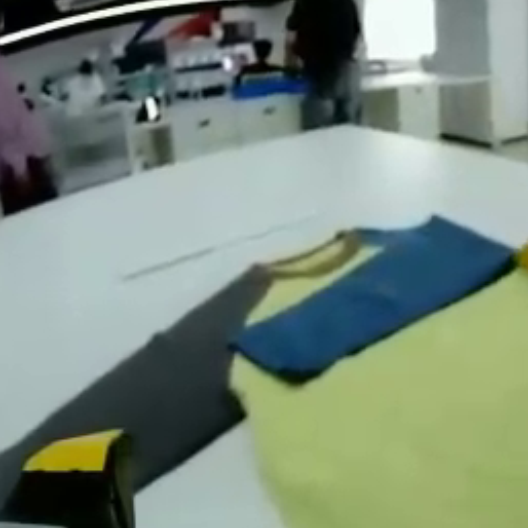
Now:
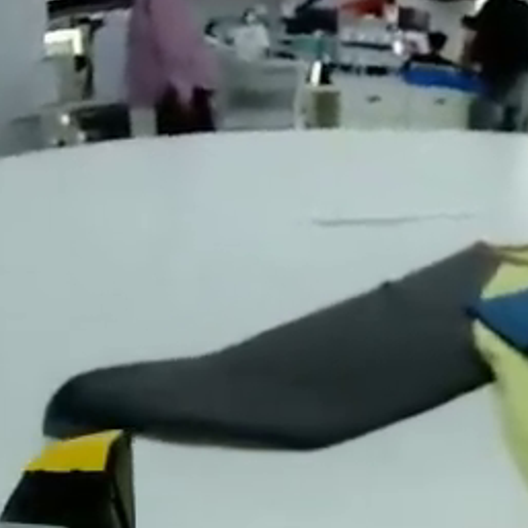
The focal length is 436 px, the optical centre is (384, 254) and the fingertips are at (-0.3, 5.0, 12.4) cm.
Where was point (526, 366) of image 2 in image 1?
[283, 392]
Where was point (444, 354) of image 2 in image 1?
[200, 399]
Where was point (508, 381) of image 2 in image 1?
[258, 414]
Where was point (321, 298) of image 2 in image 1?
[107, 363]
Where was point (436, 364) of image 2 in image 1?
[190, 413]
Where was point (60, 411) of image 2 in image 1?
out of view
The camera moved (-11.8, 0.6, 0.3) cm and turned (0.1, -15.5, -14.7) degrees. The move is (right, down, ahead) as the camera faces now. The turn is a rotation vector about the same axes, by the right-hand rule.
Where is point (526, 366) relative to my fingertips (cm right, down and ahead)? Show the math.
Same point in image 1: (283, 392)
Lens distortion: too large to triangulate
Depth ≈ 29.8 cm
Right of the camera ≈ 10.4 cm
Down from the camera ≈ 8.2 cm
From the fingertips = (right, down, depth) - fingertips = (10.4, 8.2, 29.8) - (-0.3, 5.0, 12.4) = (10.7, 3.2, 17.4) cm
Would closing now pinch that exact spot? no
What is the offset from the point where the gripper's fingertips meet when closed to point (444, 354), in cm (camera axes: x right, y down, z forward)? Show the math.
Same point in image 1: (200, 399)
Lens distortion: too large to triangulate
Depth ≈ 31.8 cm
Right of the camera ≈ 4.5 cm
Down from the camera ≈ 7.5 cm
From the fingertips = (right, down, depth) - fingertips = (4.5, 7.5, 31.8) - (-0.3, 5.0, 12.4) = (4.8, 2.5, 19.4) cm
Would closing now pinch that exact spot? no
